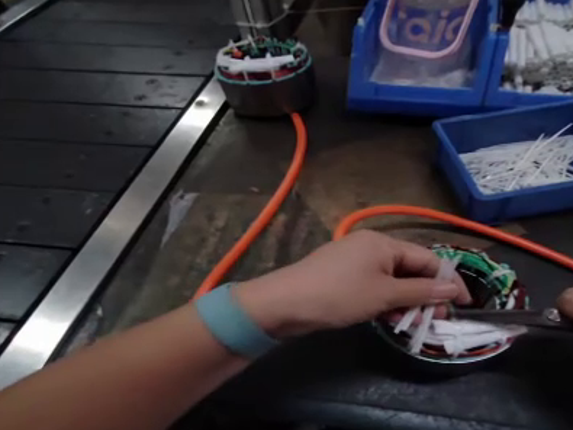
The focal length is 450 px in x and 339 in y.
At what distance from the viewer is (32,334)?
42.6 cm

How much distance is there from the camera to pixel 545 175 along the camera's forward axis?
0.451 m

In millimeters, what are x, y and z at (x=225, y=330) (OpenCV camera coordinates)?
(-28, 73, 217)

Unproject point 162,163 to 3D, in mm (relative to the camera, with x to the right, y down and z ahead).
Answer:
(-140, -75, 580)

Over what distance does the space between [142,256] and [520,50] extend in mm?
516

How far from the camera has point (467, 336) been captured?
269 mm

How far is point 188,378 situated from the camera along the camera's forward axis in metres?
0.223

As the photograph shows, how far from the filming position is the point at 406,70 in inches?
23.36

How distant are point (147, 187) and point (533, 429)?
492mm

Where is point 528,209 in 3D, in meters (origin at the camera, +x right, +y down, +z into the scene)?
(0.228, -0.008, 0.403)

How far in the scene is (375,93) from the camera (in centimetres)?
55.0

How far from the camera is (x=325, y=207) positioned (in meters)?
0.481

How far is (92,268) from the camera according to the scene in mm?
478

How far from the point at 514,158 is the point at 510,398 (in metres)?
0.325

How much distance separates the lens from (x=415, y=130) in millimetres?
565
